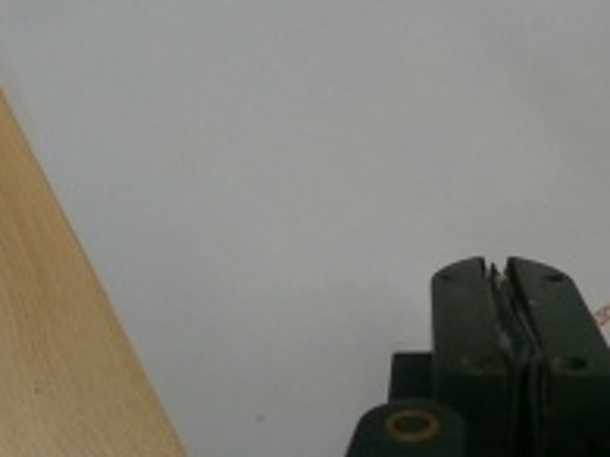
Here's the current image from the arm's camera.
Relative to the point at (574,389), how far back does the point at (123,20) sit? 14.3cm
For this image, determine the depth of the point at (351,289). 16.2cm
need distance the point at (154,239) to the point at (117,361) 3.3cm
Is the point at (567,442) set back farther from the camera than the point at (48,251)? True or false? false
